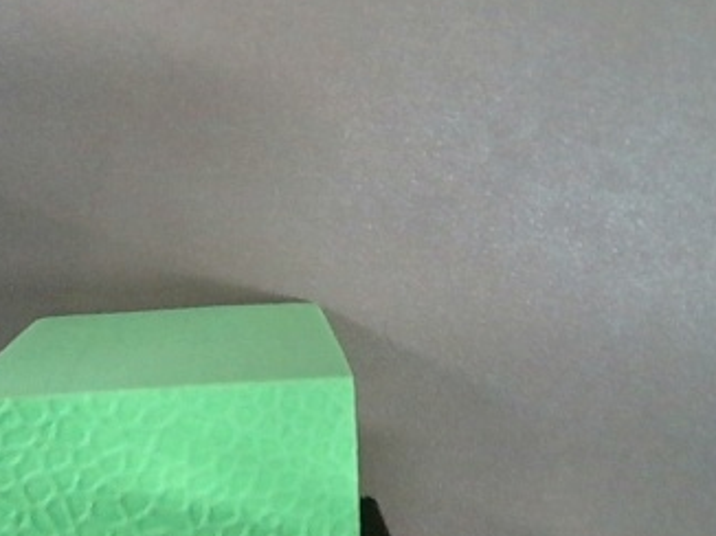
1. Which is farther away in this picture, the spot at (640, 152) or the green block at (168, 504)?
The spot at (640, 152)
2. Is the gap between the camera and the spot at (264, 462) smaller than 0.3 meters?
Yep
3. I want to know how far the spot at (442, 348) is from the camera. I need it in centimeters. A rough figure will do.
Around 19 centimeters
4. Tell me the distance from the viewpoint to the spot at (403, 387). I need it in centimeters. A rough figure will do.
Around 19 centimeters
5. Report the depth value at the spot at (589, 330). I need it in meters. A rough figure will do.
Around 0.19 meters
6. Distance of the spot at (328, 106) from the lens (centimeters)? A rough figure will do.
Around 18 centimeters
